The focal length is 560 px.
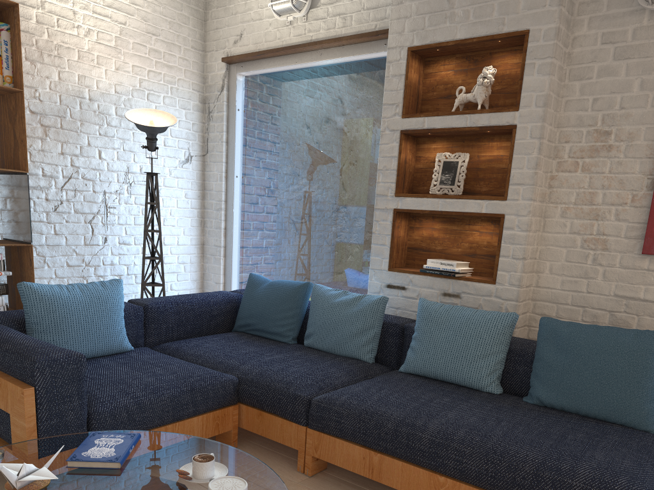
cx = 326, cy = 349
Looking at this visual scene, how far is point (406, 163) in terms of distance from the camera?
331cm

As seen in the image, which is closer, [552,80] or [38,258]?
[552,80]

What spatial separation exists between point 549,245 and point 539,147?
513 millimetres

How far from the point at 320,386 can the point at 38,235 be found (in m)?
2.27

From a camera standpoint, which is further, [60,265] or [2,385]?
[60,265]

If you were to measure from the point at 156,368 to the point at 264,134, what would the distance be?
232 cm

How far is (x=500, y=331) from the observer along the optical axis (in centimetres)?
264

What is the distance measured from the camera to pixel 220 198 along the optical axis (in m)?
4.48

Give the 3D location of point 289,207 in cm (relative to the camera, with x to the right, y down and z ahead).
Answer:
(-28, -106, 417)

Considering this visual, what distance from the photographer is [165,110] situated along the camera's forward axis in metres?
4.18

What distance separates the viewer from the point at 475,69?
3.08 metres

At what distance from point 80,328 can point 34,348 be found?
654 millimetres

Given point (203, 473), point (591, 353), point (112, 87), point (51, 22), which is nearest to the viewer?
point (203, 473)

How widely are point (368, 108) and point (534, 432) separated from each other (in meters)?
2.46

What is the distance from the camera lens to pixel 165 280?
4.47m

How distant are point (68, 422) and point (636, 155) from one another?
279 centimetres

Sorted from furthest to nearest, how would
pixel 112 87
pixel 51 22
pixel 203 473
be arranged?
pixel 112 87 → pixel 51 22 → pixel 203 473

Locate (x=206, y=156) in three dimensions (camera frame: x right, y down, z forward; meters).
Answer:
(-0.98, -1.56, 4.51)

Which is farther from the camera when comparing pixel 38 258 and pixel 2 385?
pixel 38 258

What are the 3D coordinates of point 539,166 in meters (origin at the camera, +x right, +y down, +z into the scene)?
(1.07, -0.92, 2.80)

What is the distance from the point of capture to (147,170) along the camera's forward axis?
415 centimetres

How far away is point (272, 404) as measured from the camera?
8.73 feet

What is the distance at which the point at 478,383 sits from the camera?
264 cm
